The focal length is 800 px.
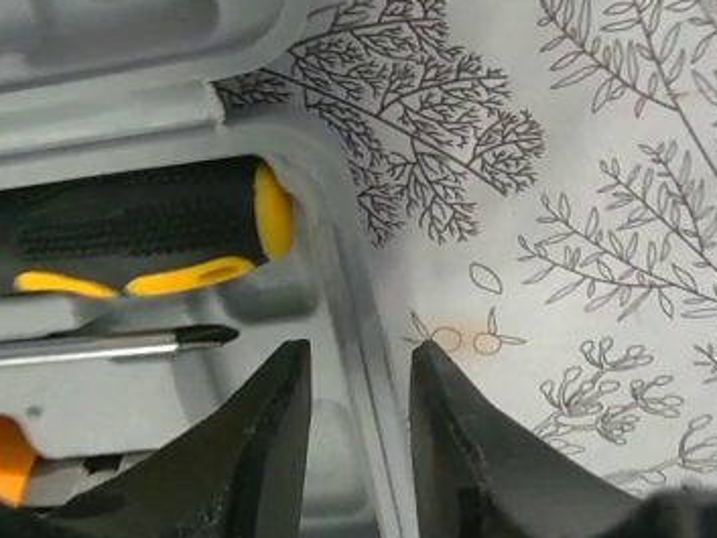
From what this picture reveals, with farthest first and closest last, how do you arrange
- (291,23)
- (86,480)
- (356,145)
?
(86,480) → (356,145) → (291,23)

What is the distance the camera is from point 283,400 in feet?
0.37

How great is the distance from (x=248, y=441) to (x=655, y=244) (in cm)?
10.1

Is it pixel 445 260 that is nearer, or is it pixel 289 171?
pixel 289 171

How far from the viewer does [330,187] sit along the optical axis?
13.1 cm

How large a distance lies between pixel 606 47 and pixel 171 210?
81 mm

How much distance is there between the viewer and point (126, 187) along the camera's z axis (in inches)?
5.23

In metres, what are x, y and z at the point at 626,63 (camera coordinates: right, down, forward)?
(0.048, -0.037, 0.142)

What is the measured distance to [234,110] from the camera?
0.13 meters

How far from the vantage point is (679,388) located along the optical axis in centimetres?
17.9

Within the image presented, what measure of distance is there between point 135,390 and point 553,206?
9.2 cm

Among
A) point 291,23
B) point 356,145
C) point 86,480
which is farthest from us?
point 86,480

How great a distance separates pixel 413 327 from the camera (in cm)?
17.4

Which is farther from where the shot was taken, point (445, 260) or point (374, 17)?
point (445, 260)

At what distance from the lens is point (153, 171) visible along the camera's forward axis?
0.436 feet

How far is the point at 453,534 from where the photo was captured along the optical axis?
0.280 feet

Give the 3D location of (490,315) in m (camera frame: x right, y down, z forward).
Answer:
(0.028, 0.010, 0.171)

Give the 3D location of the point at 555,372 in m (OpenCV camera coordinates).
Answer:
(0.044, 0.023, 0.178)

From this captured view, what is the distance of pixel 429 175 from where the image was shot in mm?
155

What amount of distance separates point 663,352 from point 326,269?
8.1 centimetres

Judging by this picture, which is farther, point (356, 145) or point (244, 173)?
point (356, 145)

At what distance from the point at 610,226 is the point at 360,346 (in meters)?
0.06

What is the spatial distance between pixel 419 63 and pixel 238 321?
6.0cm
